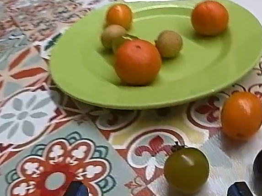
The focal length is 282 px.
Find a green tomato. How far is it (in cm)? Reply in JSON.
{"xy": [186, 170], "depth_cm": 15.9}
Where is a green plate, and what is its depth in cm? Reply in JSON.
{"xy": [207, 83], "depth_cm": 21.5}
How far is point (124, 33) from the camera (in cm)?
27.7
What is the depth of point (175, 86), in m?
0.222
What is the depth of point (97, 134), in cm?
21.7
